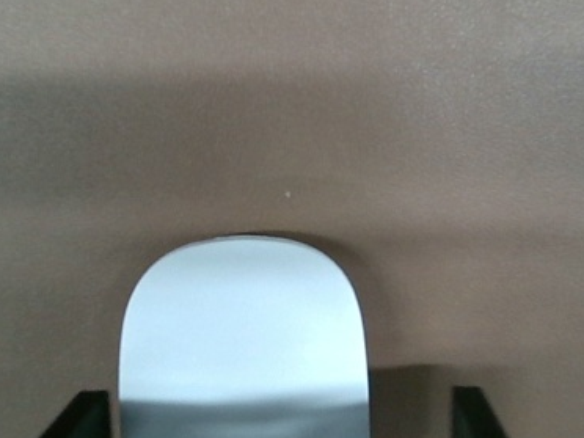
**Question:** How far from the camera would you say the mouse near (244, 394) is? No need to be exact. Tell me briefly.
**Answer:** That's 0.14 meters.

